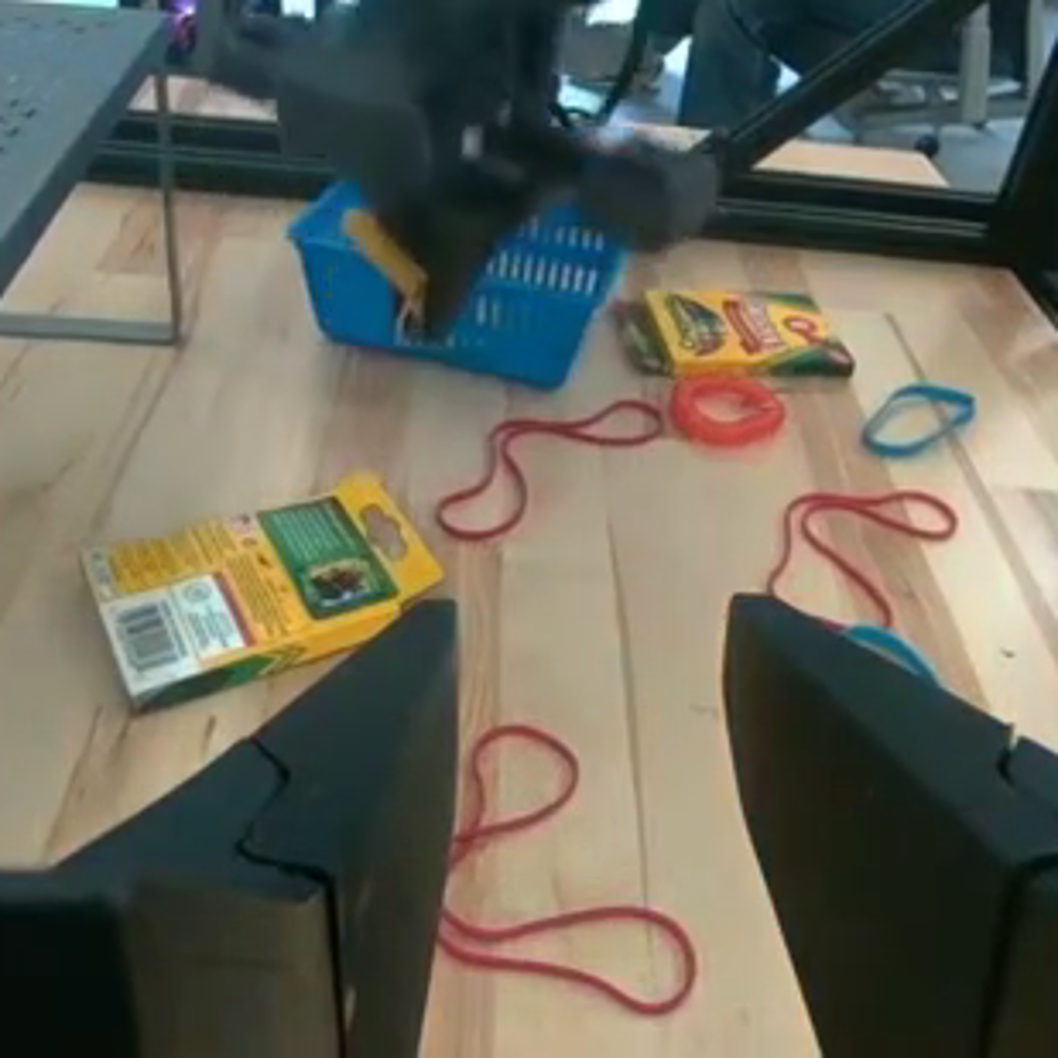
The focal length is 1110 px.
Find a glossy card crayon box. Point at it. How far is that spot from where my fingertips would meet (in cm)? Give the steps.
Where the fingertips would meet: at (606, 646), depth ≈ 11.0 cm
Glossy card crayon box: at (258, 587), depth ≈ 39.6 cm
Ahead = object depth - fingertip depth = 39.6 - 11.0 = 28.6 cm
Right of the fingertips ≈ -9.7 cm
Down from the fingertips ≈ 2.9 cm
Total distance = sqrt(ahead^2 + right^2 + down^2) = sqrt(28.6^2 + (-9.7)^2 + 2.9^2) = 30.3 cm
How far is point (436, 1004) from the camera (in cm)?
29.3
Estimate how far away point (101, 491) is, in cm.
44.7
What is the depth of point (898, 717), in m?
0.078
